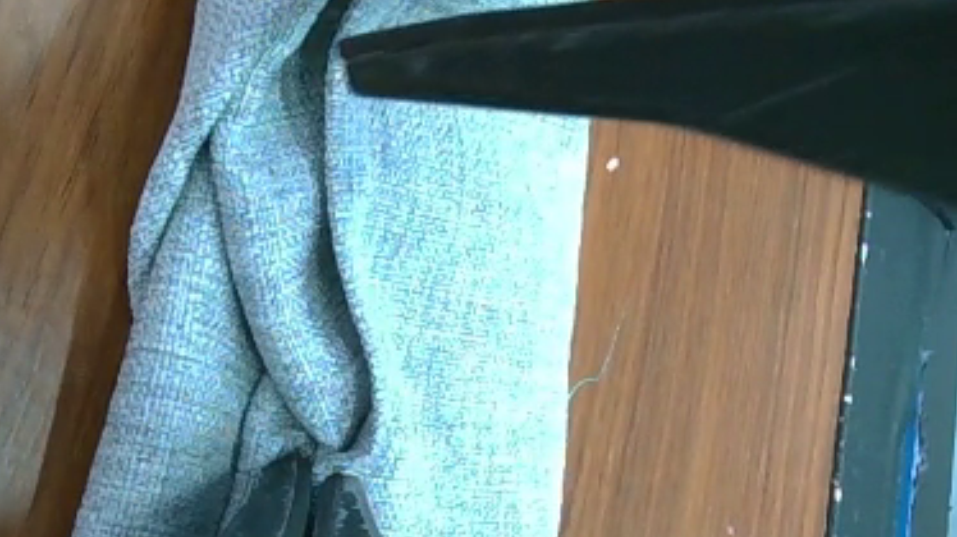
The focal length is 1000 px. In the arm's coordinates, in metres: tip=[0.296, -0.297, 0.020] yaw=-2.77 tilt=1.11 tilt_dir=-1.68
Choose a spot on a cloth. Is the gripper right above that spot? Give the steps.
Cloth: pixel (349, 267)
Spot straight below the gripper: (266, 487)
Offset right in the picture ~ -0.001 m
Offset up in the picture ~ 0.033 m
Picture right, in the arm's axes = (cos(yaw), sin(yaw)) = (cos(-2.77), sin(-2.77)) = (-0.932, -0.363)
Picture up, in the arm's axes = (-sin(yaw), cos(yaw)) = (0.363, -0.932)
Move = offset right * picture right + offset up * picture up = -0.001 * (-0.932, -0.363) + 0.033 * (0.363, -0.932) = (0.013, -0.030) m
New position = tip + move = (0.296, -0.297) + (0.013, -0.030) = (0.309, -0.327) m
Length of the move = sqrt(0.013**2 + (-0.030)**2) = 0.033 m
Lined up (within 0.02 m)? 0.033 >= 0.02, so no
